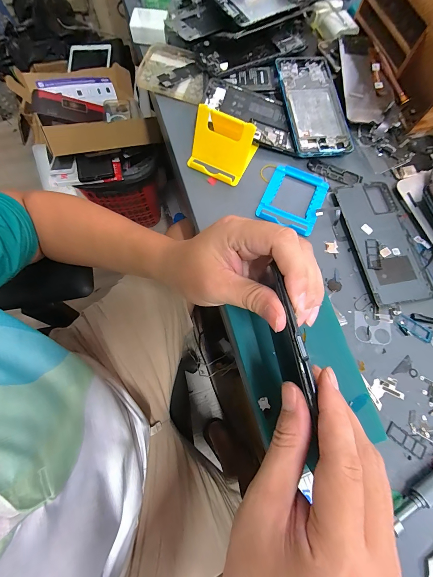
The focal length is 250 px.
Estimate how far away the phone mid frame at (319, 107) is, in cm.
34.1
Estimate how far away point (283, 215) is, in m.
0.311
